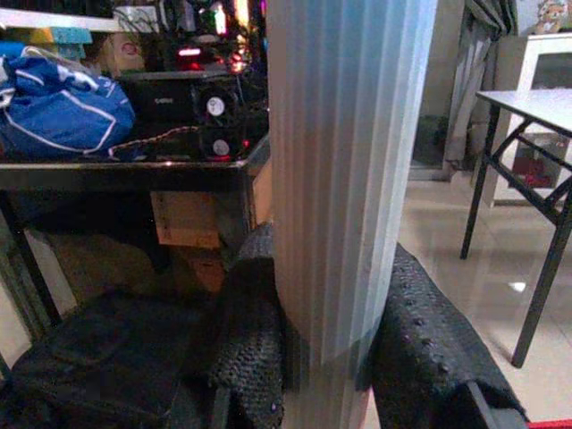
Query: Does the gap between the lens and the point at column 40, row 320 exceed 2700mm?
Result: No
Query: Distance, the point at column 156, row 238 to the point at column 223, row 105? Give it in millimetres.
Result: 415mm
Query: Does the point at column 136, row 163 or the point at column 71, row 19 sit farther from the camera?
Result: The point at column 71, row 19
Query: I'd like the distance from the camera to the point at column 223, row 105. Give it in millimetres.
Result: 1029mm
Query: What's the length of the vector from the point at column 136, row 163 to the point at column 54, row 409? Give it in millimetres.
Result: 615mm
Query: Guess how far the point at column 54, row 409 is from the lens. Give it in millimetres.
Result: 851mm
Query: If I'm looking through this camera, how far away is the point at column 156, row 238? Give it in millimetres.
Result: 1006mm
